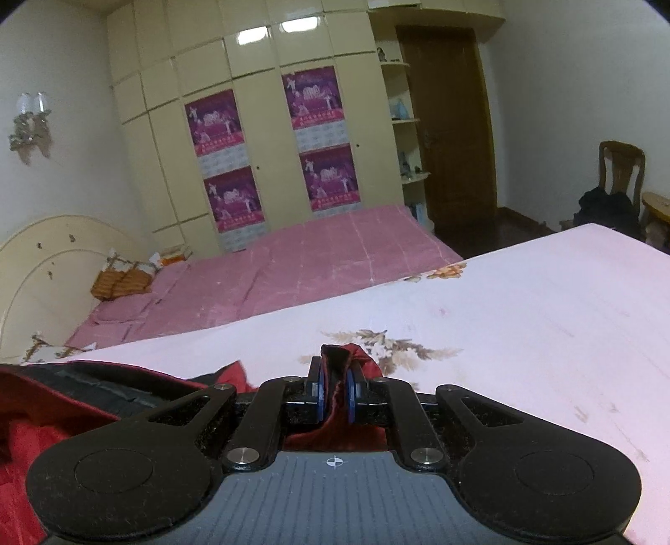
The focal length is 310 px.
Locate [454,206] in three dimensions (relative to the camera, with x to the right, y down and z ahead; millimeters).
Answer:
(1176, -833, 2865)

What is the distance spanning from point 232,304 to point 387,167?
1649 millimetres

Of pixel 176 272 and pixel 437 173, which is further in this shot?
pixel 437 173

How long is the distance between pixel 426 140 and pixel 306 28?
1460 mm

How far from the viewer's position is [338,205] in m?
2.328

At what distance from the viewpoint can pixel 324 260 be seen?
4.513 feet

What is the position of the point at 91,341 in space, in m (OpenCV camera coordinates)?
(-1.136, 0.236, 1.119)

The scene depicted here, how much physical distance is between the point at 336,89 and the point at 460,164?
144.4 centimetres

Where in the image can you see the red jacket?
[46,424]

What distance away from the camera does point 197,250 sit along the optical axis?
233.7 cm

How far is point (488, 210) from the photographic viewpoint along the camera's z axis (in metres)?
2.932

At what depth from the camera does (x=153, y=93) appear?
1.729m

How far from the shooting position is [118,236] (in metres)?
1.732

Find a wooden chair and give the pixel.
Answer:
(620, 168)

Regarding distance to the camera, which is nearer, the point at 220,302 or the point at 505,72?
the point at 220,302

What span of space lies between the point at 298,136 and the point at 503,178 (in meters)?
2.140

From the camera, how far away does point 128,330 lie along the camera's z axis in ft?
4.029

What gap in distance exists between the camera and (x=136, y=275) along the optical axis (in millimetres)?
1579

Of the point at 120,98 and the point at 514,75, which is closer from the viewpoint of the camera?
the point at 120,98

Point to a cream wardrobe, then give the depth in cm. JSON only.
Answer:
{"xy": [260, 126], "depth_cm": 199.6}

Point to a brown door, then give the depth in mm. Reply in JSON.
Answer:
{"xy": [452, 138], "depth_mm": 2571}
